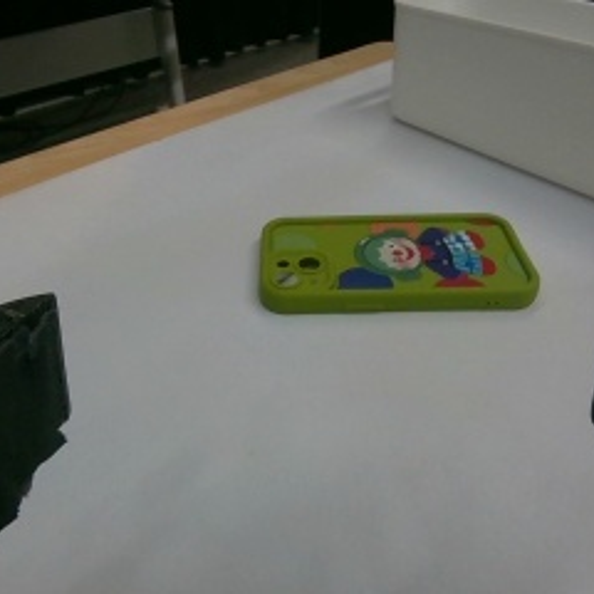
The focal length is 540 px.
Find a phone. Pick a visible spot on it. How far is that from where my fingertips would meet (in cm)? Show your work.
Where the fingertips would meet: pixel (325, 333), depth ~ 11.4 cm
Phone: pixel (402, 263), depth ~ 30.1 cm
Ahead = object depth - fingertip depth = 30.1 - 11.4 = 18.7 cm
Right of the fingertips ~ 5.9 cm
Down from the fingertips ~ -2.7 cm
Total distance = sqrt(ahead**2 + right**2 + down**2) = sqrt(18.7**2 + 5.9**2 + (-2.7)**2) = 19.8 cm
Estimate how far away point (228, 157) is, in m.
0.42
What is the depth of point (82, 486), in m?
0.21
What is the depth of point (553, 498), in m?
0.21
